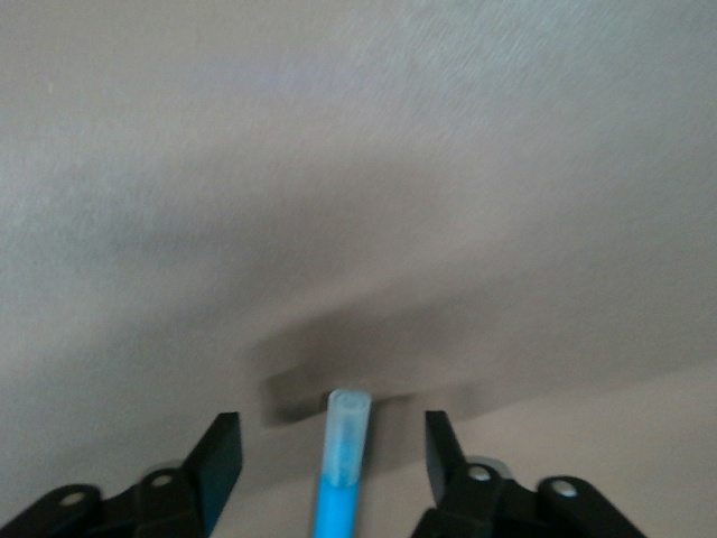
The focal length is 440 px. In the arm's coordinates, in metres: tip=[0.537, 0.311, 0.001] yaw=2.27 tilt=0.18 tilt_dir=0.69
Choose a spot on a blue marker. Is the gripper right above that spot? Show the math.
Blue marker: at (347, 420)
Where the gripper would land: (332, 425)
Offset right in the image ≈ 0.006 m
Offset up in the image ≈ 0.001 m
Image right, in the arm's axes = (cos(yaw), sin(yaw)) = (cos(2.27), sin(2.27)) = (-0.644, 0.765)
Image up, in the arm's axes = (-sin(yaw), cos(yaw)) = (-0.765, -0.644)
Move = offset right × image right + offset up × image up = 0.006 × (-0.644, 0.765) + 0.001 × (-0.765, -0.644) = (-0.005, 0.004) m
Target = tip + move = (0.537, 0.311) + (-0.005, 0.004) = (0.532, 0.315) m
Distance to move = √((-0.005)² + 0.004²) = 0.006 m
Lined up (within 0.02 m)? 0.006 < 0.02, so yes
